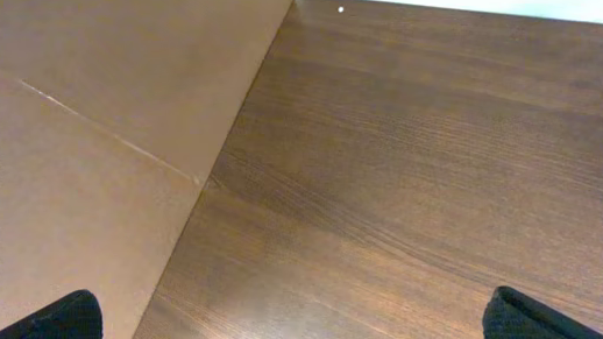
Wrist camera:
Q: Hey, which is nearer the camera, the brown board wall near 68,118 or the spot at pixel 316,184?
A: the brown board wall near 68,118
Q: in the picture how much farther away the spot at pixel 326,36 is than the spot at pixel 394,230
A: 6.4 inches
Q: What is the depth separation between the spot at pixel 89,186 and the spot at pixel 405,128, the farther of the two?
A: 3.5 inches
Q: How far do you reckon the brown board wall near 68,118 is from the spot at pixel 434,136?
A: 19.5 inches
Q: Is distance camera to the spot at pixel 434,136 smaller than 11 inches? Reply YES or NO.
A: NO
